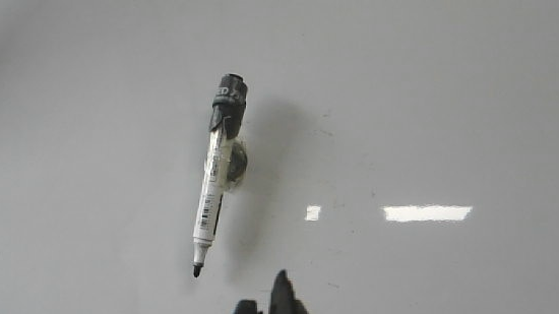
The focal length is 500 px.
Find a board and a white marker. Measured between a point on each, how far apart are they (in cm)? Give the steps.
Board: pixel (454, 122), depth ≈ 35.5 cm
White marker: pixel (215, 183), depth ≈ 33.1 cm
Offset in the image plane ≈ 17.3 cm
Depth offset = 35.5 − 33.1 = 2.4 cm
Distance = √(offset in the image plane² + depth offset²) = √(17.3² + 2.4²) = 17.5 cm
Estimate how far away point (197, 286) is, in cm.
35.0
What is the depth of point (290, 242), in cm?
35.2
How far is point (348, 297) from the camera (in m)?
0.346
